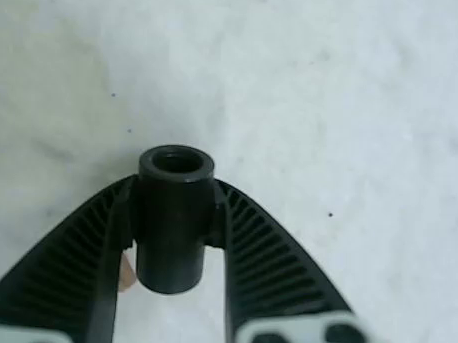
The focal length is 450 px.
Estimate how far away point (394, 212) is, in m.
0.143
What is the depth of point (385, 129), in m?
0.138
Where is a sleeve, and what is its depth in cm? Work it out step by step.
Location: (174, 236)
Edge pixels: (178, 145), (178, 293)
Size in the image = 293 − 145 = 148 px
Physical size ≈ 4.0 cm
Depth = focal length × physical size ÷ size in the image = 450 × 4.0 ÷ 148 = 12.2 cm
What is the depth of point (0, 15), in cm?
12.3
